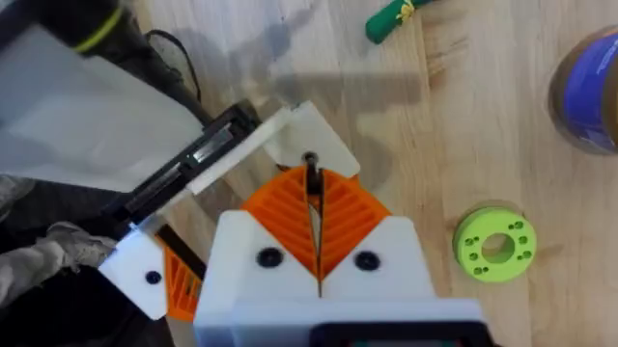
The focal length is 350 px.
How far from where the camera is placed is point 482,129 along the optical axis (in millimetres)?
388

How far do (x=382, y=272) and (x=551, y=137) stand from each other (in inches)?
14.40

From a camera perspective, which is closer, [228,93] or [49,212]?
[228,93]

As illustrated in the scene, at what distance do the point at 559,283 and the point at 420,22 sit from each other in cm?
35.5

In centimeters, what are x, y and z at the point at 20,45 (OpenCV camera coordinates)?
(-8.4, -3.5, 10.1)

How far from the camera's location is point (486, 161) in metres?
0.40

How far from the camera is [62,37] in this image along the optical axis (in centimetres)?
10.2

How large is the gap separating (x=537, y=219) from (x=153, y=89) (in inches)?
16.83

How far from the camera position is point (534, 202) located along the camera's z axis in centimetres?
40.7

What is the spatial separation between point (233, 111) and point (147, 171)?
56mm

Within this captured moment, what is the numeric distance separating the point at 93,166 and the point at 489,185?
38.6cm

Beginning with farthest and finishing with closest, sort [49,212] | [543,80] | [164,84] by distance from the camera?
1. [49,212]
2. [543,80]
3. [164,84]

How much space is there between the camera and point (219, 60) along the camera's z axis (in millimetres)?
372

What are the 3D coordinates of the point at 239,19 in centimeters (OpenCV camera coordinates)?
(-7.5, -15.3, 36.3)

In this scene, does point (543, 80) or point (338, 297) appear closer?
point (338, 297)

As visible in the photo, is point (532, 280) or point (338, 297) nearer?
point (338, 297)

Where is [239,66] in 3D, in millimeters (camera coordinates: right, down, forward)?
(-77, -108, 373)

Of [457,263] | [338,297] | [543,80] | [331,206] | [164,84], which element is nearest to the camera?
[338,297]

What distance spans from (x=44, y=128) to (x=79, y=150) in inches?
0.80

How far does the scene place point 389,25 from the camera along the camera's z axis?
34.2 centimetres

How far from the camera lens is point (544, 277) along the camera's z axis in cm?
42.9

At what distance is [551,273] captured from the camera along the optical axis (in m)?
0.43

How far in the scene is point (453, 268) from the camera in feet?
1.40
